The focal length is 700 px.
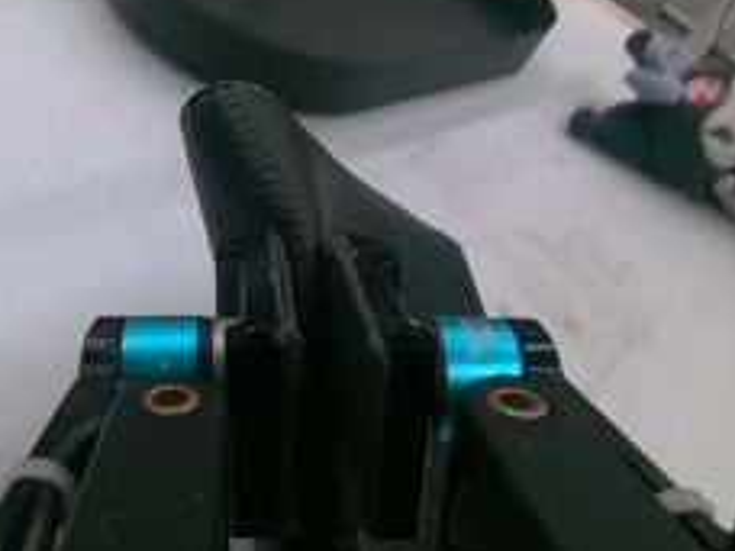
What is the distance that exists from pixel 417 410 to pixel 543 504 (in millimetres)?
24

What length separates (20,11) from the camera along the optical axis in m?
0.266

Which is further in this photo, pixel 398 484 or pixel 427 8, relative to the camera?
pixel 427 8

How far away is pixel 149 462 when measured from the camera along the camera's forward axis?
6.0 centimetres

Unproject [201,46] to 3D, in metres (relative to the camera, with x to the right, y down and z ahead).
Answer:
(-0.067, -0.093, 0.277)

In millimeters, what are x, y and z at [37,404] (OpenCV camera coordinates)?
(-83, 33, 164)

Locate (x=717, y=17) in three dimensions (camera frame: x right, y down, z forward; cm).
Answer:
(116.0, -87.3, 262.0)

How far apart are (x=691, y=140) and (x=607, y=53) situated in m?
0.168

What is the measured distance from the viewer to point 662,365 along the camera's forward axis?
303 mm

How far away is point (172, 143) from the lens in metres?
0.254

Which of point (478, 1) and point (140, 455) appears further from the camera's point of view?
point (478, 1)

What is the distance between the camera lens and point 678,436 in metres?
0.277

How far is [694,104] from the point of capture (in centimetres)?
39.8

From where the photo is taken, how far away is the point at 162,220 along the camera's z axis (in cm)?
22.6

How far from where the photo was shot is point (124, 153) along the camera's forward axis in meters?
0.239

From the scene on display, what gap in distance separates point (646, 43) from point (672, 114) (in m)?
0.062

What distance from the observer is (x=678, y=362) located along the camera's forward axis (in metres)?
0.311

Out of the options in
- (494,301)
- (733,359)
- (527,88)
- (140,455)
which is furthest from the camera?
(527,88)

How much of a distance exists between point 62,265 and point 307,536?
0.443 feet

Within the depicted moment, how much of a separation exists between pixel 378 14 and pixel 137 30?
169 millimetres

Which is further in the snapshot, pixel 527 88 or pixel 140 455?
pixel 527 88

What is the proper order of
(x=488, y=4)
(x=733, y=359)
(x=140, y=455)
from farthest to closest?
(x=488, y=4), (x=733, y=359), (x=140, y=455)

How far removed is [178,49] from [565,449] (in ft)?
0.843
